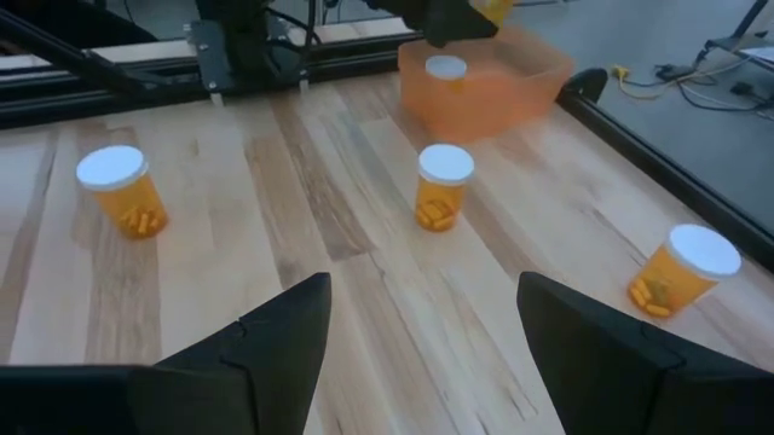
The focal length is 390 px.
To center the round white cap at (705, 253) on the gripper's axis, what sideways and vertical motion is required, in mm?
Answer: 209 mm to the right, 60 mm down.
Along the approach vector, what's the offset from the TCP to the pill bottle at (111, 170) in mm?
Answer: 185 mm.
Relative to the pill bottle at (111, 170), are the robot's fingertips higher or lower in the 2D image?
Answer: Lower.
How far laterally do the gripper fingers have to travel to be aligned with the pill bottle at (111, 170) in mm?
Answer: 217 mm to the left.
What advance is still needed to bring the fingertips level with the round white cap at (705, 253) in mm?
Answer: 147 mm.
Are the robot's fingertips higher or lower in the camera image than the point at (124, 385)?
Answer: Higher.
